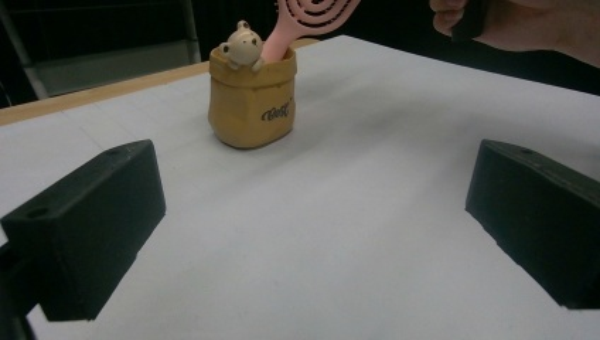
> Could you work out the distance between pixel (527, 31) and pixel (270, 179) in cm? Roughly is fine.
25 cm
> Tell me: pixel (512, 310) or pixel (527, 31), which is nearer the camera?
pixel (512, 310)
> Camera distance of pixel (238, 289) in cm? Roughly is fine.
17 cm
